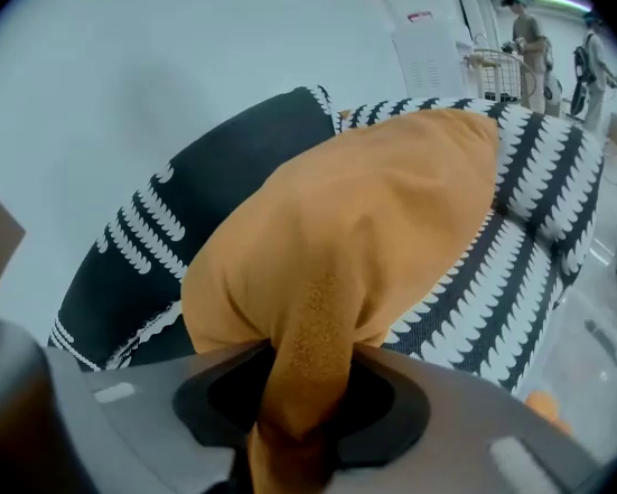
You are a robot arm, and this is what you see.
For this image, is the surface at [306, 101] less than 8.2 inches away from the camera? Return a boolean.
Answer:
false
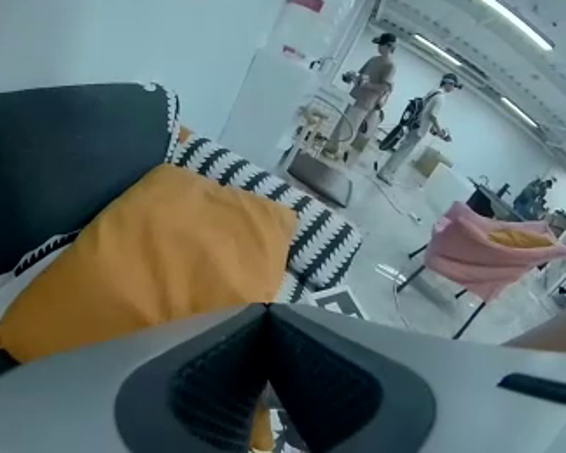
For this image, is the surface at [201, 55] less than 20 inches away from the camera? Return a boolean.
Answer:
false
